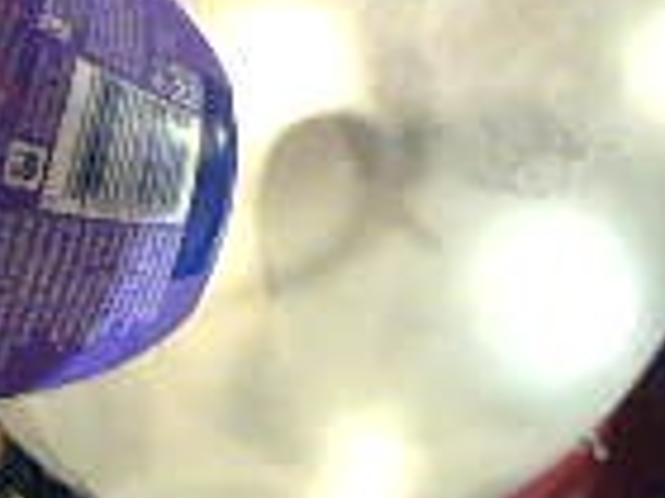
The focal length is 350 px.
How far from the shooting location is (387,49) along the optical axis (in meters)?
0.159

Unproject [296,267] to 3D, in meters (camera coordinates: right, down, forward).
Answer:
(-0.018, 0.010, 0.191)

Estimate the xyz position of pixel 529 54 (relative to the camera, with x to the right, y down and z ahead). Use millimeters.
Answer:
(101, -82, 150)

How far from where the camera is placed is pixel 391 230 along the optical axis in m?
0.179

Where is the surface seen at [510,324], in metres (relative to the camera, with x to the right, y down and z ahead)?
(0.087, 0.042, 0.180)

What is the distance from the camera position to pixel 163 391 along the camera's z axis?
226 millimetres

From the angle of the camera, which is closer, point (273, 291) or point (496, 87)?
point (496, 87)

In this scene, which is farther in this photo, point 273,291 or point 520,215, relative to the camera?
point 273,291

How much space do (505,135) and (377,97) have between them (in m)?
0.064

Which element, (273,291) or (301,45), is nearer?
(301,45)

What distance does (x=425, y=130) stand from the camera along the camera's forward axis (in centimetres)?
16.6

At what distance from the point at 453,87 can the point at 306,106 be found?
7.3 cm

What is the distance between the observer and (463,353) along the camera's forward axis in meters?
0.187

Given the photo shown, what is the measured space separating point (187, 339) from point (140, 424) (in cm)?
9.3

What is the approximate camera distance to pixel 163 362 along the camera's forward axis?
22.1 cm

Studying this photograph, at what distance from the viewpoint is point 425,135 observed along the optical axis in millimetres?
166

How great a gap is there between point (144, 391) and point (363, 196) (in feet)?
0.638

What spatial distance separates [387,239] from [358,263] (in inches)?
0.71

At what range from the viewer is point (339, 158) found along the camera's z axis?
6.89 inches

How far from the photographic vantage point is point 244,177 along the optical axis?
185 millimetres

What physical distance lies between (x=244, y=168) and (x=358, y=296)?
88mm
